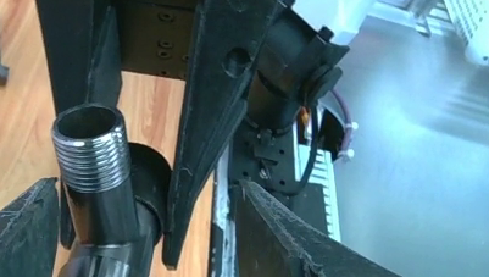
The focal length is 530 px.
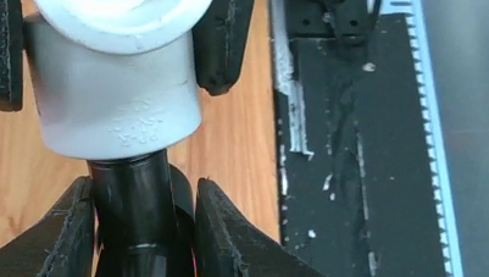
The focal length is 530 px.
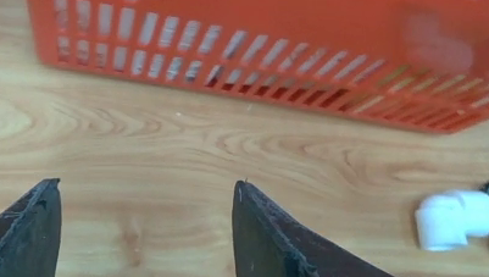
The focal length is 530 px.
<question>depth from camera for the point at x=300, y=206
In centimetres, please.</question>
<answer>44.0 centimetres</answer>
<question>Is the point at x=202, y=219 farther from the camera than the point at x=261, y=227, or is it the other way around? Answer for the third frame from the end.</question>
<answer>The point at x=202, y=219</answer>
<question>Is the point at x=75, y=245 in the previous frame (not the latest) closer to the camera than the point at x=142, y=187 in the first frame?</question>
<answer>Yes</answer>
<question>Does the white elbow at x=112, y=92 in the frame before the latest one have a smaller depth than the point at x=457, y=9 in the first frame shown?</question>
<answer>Yes</answer>
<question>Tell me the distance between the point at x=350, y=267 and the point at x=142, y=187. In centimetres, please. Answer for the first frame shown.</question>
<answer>9.4 centimetres</answer>
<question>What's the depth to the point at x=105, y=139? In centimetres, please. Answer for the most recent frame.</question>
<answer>40.2 centimetres</answer>
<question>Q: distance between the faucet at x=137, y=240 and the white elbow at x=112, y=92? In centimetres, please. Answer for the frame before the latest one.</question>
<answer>3.6 centimetres</answer>
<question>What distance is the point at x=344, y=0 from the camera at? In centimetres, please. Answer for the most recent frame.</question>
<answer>32.0 centimetres</answer>
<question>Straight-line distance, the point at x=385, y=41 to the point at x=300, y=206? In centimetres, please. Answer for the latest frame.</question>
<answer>14.8 centimetres</answer>
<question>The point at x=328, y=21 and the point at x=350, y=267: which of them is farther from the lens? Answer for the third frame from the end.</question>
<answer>The point at x=328, y=21</answer>
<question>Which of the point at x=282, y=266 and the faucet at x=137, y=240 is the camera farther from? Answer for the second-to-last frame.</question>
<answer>The faucet at x=137, y=240</answer>
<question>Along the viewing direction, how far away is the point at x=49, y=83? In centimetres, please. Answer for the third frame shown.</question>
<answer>40.4 centimetres</answer>
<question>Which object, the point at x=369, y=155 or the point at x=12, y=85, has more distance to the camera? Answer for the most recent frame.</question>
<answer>The point at x=369, y=155</answer>
